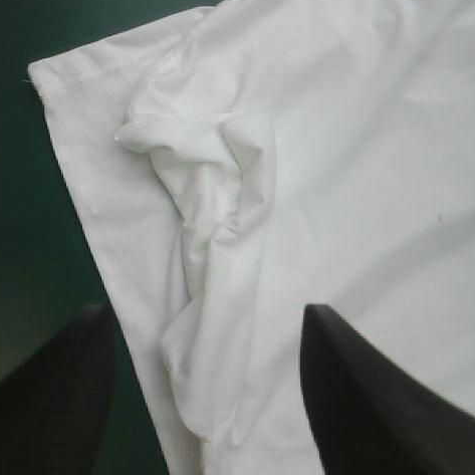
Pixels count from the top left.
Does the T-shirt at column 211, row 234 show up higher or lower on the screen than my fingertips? higher
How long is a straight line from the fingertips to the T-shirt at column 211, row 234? ~182 millimetres
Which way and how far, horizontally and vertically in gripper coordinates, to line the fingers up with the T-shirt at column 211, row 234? right by 3 millimetres, down by 49 millimetres
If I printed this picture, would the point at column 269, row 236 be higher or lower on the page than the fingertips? higher
